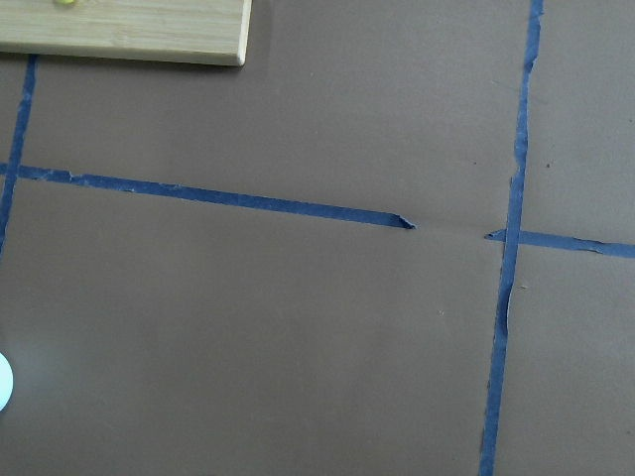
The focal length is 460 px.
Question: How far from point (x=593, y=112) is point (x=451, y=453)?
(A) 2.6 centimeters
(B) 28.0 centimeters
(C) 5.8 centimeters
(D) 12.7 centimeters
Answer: B

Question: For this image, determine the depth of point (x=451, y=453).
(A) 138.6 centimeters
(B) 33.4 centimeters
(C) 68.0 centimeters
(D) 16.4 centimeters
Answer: B

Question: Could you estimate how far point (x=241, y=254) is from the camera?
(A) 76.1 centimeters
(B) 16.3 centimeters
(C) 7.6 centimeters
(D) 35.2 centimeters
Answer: D

